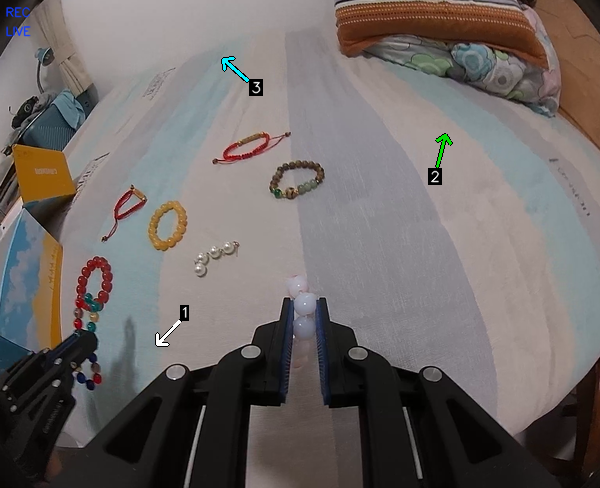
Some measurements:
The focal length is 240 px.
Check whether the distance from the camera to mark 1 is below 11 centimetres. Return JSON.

{"estimate": false}

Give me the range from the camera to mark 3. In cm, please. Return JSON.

{"estimate_cm": 68.4}

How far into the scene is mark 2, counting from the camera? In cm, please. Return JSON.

{"estimate_cm": 30.5}

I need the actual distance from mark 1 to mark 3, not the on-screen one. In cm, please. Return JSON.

{"estimate_cm": 94.5}

